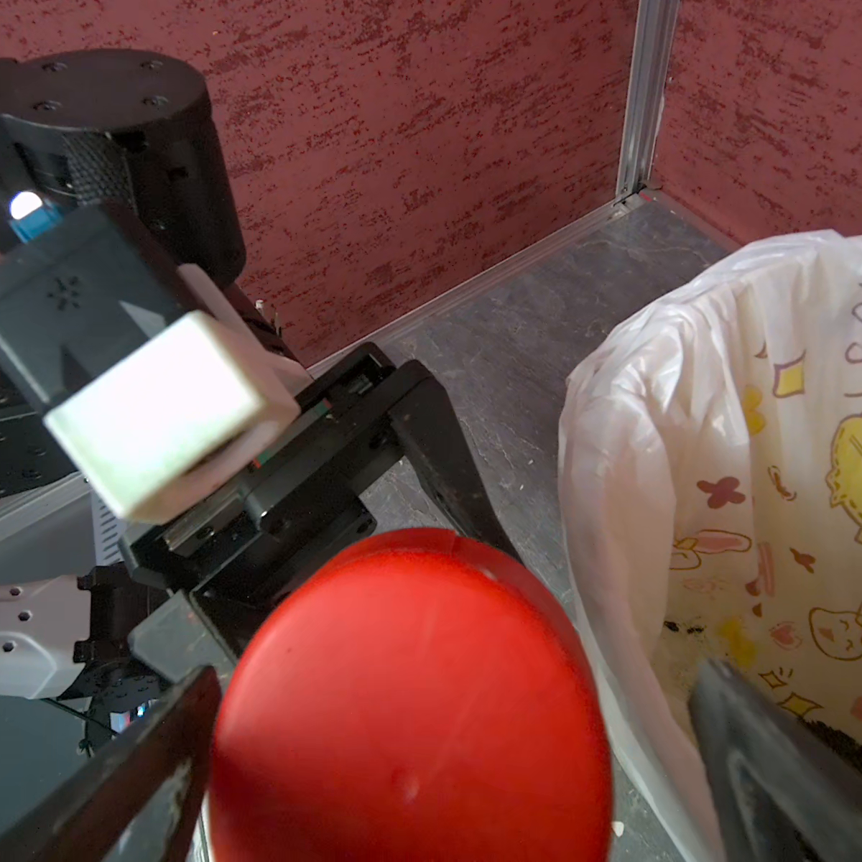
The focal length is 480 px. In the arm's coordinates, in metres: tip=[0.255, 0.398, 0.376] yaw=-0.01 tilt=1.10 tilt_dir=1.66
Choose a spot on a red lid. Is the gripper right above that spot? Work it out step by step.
Red lid: pixel (410, 728)
Spot straight below the gripper: (455, 697)
Gap right in the picture ~ -0.004 m
Gap up in the picture ~ -0.007 m
Picture right, in the arm's axes = (cos(yaw), sin(yaw)) = (cos(-0.01), sin(-0.01)) = (1.000, -0.010)
Picture up, in the arm's axes = (-sin(yaw), cos(yaw)) = (0.010, 1.000)
Move = gap right * picture right + gap up * picture up = -0.004 * (1.000, -0.010) + (-0.007) * (0.010, 1.000) = (-0.004, -0.007) m
Goal = tip + move = (0.255, 0.398) + (-0.004, -0.007) = (0.251, 0.391) m
Length of the move = sqrt((-0.004)**2 + (-0.007)**2) = 0.008 m
Lined up (within 0.02 m)? 0.008 < 0.02, so yes
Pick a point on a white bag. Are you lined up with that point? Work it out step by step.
White bag: pixel (855, 468)
Spot straight below the gripper: (455, 697)
Gap right in the picture ~ 0.193 m
Gap up in the picture ~ 0.123 m
Picture right, in the arm's axes = (cos(yaw), sin(yaw)) = (cos(-0.01), sin(-0.01)) = (1.000, -0.010)
Picture up, in the arm's axes = (-sin(yaw), cos(yaw)) = (0.010, 1.000)
Move = gap right * picture right + gap up * picture up = 0.193 * (1.000, -0.010) + 0.123 * (0.010, 1.000) = (0.194, 0.121) m
Goal = tip + move = (0.255, 0.398) + (0.194, 0.121) = (0.449, 0.519) m
Length of the move = sqrt(0.194**2 + 0.121**2) = 0.229 m
Lined up (within 0.02 m)? 0.229 >= 0.02, so no
